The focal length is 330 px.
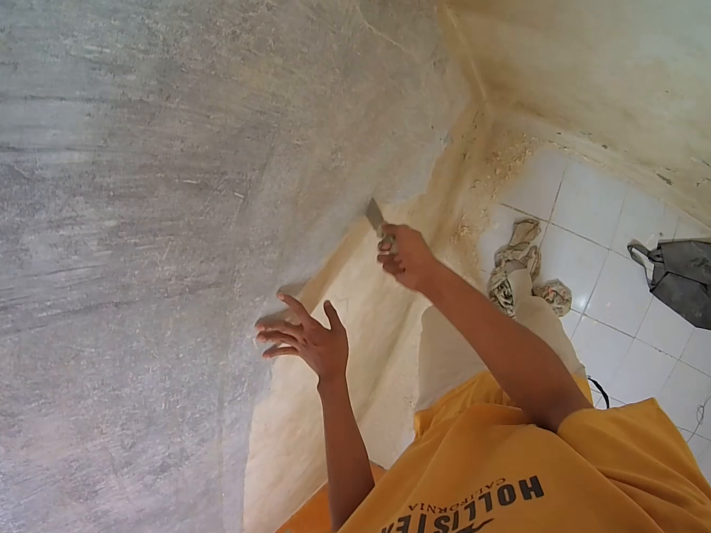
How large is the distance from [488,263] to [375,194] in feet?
2.96

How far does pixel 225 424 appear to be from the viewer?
506mm

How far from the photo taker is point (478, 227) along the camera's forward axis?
137.6cm

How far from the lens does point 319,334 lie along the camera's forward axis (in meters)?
0.54

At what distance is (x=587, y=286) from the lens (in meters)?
1.17

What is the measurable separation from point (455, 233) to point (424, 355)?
76.0cm

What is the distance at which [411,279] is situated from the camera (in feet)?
1.59

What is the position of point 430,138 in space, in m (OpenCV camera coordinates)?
(0.185, -0.318, 0.768)

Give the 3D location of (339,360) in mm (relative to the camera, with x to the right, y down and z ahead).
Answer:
(-26, 153, 526)

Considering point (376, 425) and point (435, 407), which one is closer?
point (435, 407)

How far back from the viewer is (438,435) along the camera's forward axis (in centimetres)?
43.0

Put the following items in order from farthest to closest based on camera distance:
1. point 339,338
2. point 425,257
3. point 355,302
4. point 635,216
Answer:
point 635,216, point 355,302, point 339,338, point 425,257

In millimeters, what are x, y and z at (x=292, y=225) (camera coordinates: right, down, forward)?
(-88, -57, 458)

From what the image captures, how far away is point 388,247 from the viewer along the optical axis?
53.1 centimetres

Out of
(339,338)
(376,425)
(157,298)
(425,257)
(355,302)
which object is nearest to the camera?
(157,298)

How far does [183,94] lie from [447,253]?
1310 millimetres

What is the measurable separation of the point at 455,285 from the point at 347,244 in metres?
0.25

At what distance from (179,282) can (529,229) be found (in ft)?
4.33

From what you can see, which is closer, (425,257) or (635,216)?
(425,257)

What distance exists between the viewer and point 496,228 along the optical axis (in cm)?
133.3

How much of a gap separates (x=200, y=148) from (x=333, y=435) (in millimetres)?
437

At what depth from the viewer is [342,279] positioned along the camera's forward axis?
2.232ft
